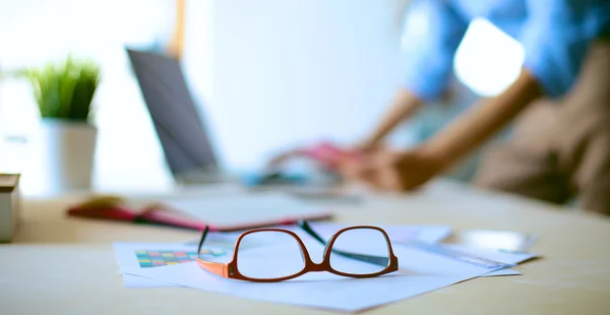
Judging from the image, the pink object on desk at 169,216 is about 269 millimetres long.
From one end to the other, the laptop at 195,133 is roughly 385 millimetres.
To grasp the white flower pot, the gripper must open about 93 millimetres.
